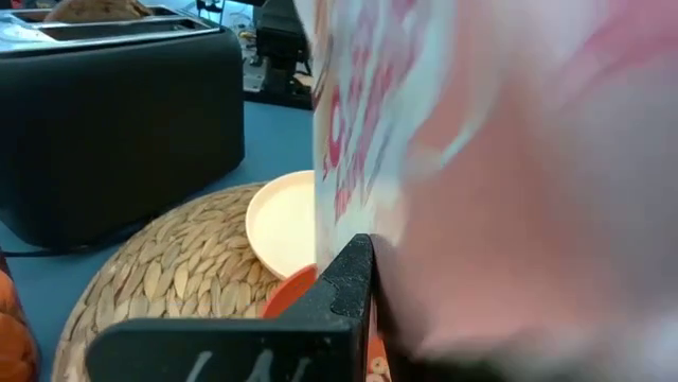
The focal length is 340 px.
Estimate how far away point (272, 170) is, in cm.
47.4
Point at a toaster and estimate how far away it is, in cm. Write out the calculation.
Location: (118, 118)
Opposite edges: (121, 21), (121, 227)
Span in pixels = 227 - 21 = 206 px
Real span ≈ 18.9 cm
Depth = focal length × real span / span in pixels = 340 × 18.9 / 206 = 31.2 cm
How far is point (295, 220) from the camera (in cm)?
38.0
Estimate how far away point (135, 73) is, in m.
0.282
